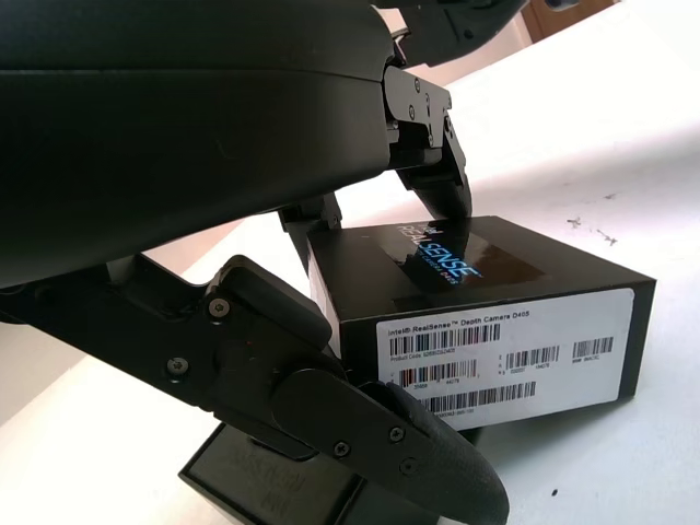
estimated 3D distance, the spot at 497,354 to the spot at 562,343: 2 centimetres
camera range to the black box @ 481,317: 11 centimetres
